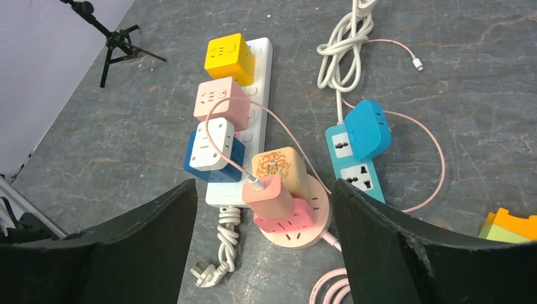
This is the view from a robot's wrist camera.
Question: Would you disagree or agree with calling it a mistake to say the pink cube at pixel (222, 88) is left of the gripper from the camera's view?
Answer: Disagree

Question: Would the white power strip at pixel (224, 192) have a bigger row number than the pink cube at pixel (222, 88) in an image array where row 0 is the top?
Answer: Yes

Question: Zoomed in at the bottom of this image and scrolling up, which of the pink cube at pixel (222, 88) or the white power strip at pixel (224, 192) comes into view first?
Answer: The white power strip

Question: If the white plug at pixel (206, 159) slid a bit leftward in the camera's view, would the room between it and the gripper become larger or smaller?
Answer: Larger

